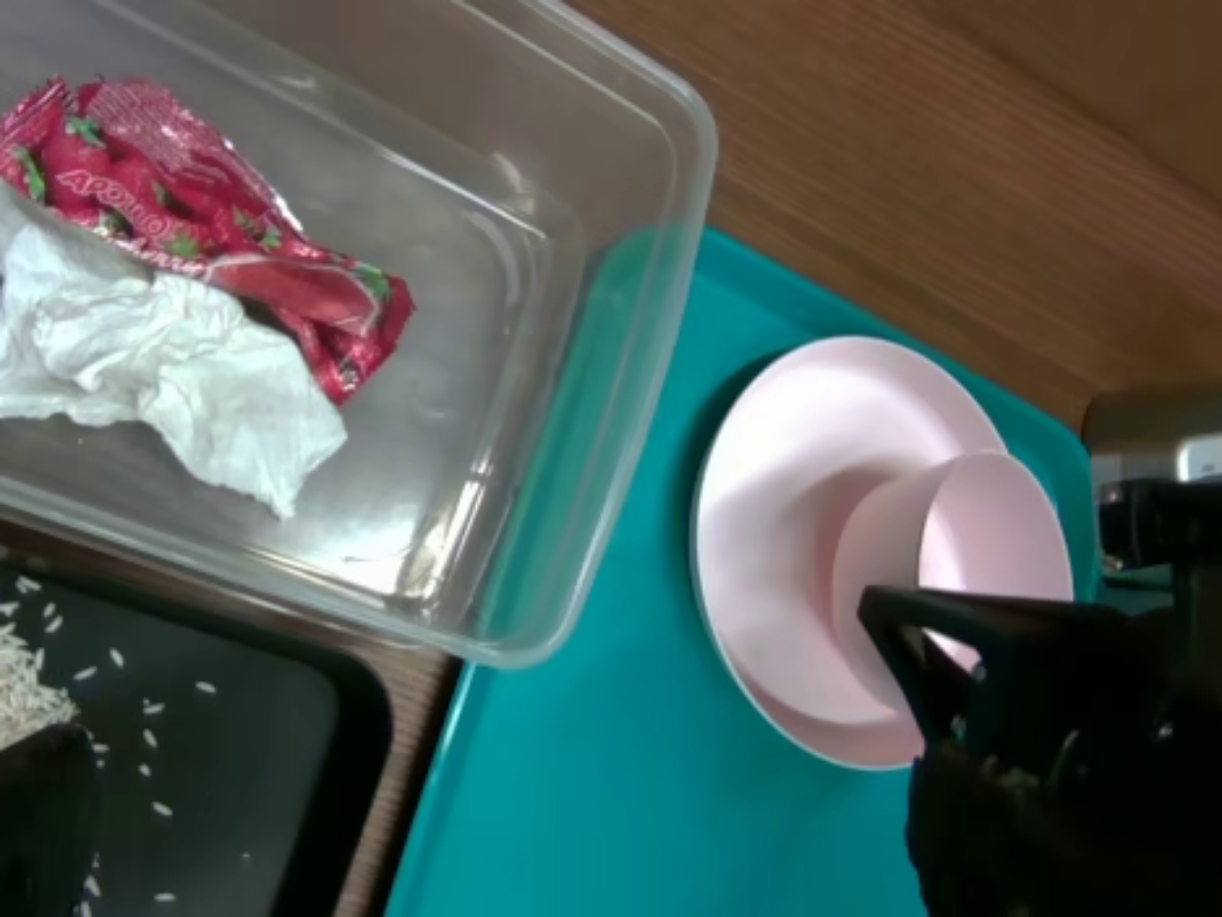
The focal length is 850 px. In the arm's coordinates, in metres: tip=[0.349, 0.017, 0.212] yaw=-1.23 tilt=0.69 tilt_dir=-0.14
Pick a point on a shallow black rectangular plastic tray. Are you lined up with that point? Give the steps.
Shallow black rectangular plastic tray: at (265, 761)
Where the gripper would land, going straight down: (280, 651)
Error right in the image ~ -0.004 m
Error up in the image ~ -0.037 m
Image right, in the arm's axes = (cos(yaw), sin(yaw)) = (cos(-1.23), sin(-1.23)) = (0.334, -0.942)
Image up, in the arm's axes = (-sin(yaw), cos(yaw)) = (0.942, 0.334)
Move = error right * image right + error up * image up = -0.004 * (0.334, -0.942) + (-0.037) * (0.942, 0.334) = (-0.036, -0.009) m
New position = tip + move = (0.349, 0.017) + (-0.036, -0.009) = (0.313, 0.008) m
Length of the move = sqrt((-0.036)**2 + (-0.009)**2) = 0.037 m
Lined up (within 0.02 m)? 0.037 >= 0.02, so no
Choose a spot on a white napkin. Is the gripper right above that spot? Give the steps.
White napkin: at (126, 343)
Where the gripper would land, going straight down: (280, 651)
Error right in the image ~ -0.054 m
Error up in the image ~ 0.095 m
Image right, in the arm's axes = (cos(yaw), sin(yaw)) = (cos(-1.23), sin(-1.23)) = (0.334, -0.942)
Image up, in the arm's axes = (-sin(yaw), cos(yaw)) = (0.942, 0.334)
Move = error right * image right + error up * image up = -0.054 * (0.334, -0.942) + 0.095 * (0.942, 0.334) = (0.071, 0.083) m
New position = tip + move = (0.349, 0.017) + (0.071, 0.083) = (0.420, 0.100) m
Length of the move = sqrt(0.071**2 + 0.083**2) = 0.109 m
Lined up (within 0.02 m)? 0.109 >= 0.02, so no
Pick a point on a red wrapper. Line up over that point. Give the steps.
Red wrapper: at (97, 147)
Where the gripper would land, going straight down: (280, 651)
Error right in the image ~ -0.065 m
Error up in the image ~ 0.151 m
Image right, in the arm's axes = (cos(yaw), sin(yaw)) = (cos(-1.23), sin(-1.23)) = (0.334, -0.942)
Image up, in the arm's axes = (-sin(yaw), cos(yaw)) = (0.942, 0.334)
Move = error right * image right + error up * image up = -0.065 * (0.334, -0.942) + 0.151 * (0.942, 0.334) = (0.121, 0.112) m
New position = tip + move = (0.349, 0.017) + (0.121, 0.112) = (0.470, 0.129) m
Length of the move = sqrt(0.121**2 + 0.112**2) = 0.165 m
Already lined up (within 0.02 m)? 0.165 >= 0.02, so no
